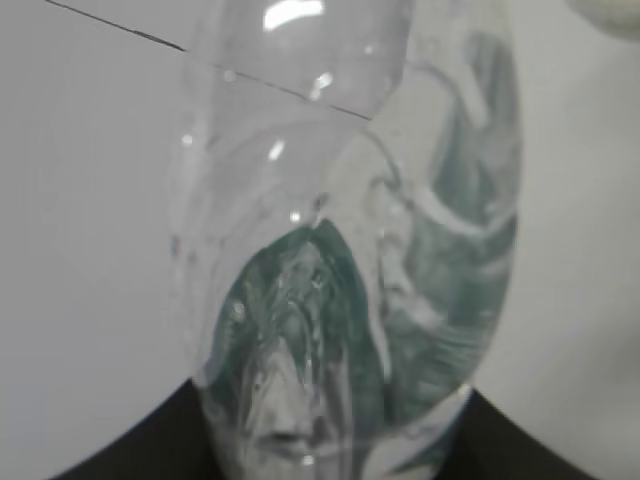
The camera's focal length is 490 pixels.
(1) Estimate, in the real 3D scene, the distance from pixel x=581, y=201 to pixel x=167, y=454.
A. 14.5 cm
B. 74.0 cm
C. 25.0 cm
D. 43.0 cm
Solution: C
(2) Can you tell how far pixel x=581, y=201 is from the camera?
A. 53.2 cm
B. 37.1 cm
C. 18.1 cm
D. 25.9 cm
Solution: D
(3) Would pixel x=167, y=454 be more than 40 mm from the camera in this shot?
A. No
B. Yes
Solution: B
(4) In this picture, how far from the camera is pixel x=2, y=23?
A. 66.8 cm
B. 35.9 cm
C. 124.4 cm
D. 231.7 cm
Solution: B
